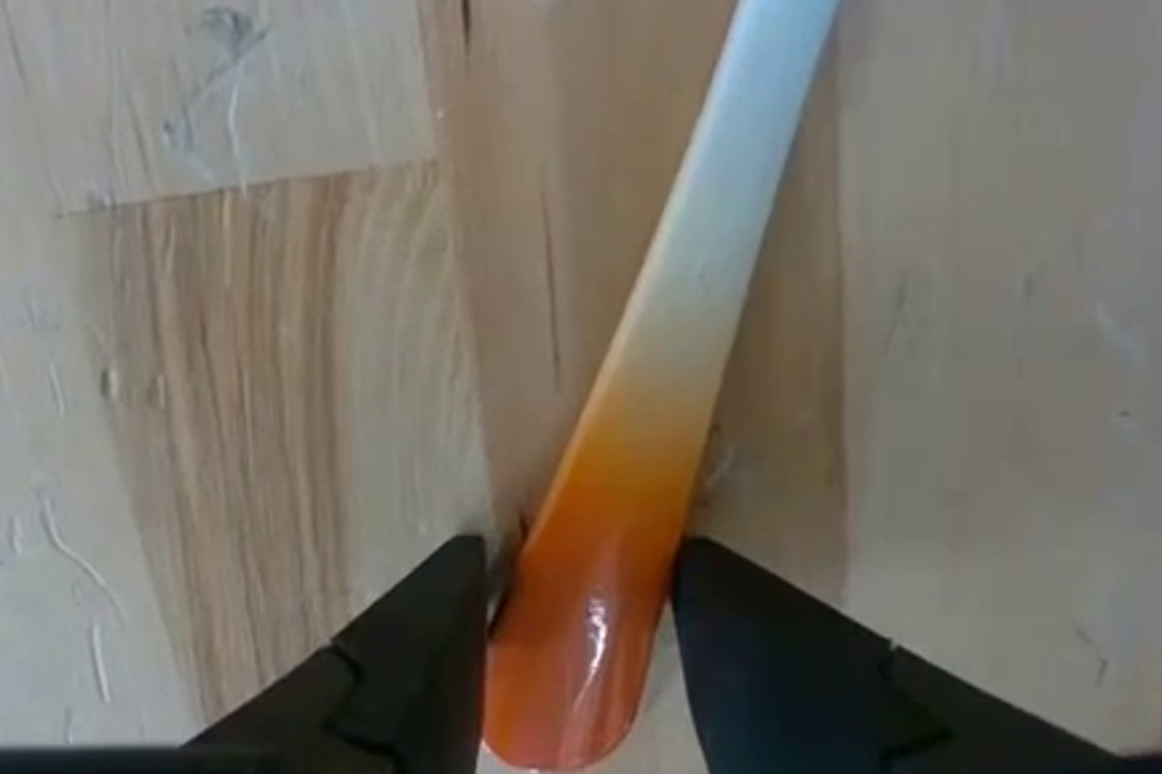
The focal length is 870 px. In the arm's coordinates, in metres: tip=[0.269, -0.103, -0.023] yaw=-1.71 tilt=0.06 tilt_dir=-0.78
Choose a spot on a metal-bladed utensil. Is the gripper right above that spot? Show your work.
Metal-bladed utensil: at (716, 279)
Where the gripper would land: (585, 571)
Error right in the picture ≈ 0.007 m
Error up in the picture ≈ 0.040 m
Picture right, in the arm's axes = (cos(yaw), sin(yaw)) = (cos(-1.71), sin(-1.71)) = (-0.139, -0.990)
Picture up, in the arm's axes = (-sin(yaw), cos(yaw)) = (0.990, -0.139)
Move = error right · picture right + error up · picture up = 0.007 · (-0.139, -0.990) + 0.040 · (0.990, -0.139) = (0.039, -0.012) m
Goal = tip + move = (0.269, -0.103) + (0.039, -0.012) = (0.308, -0.115) m
Distance to move = √(0.039² + (-0.012)²) = 0.041 m
Lined up (within 0.02 m)? 0.041 ≥ 0.02, so no
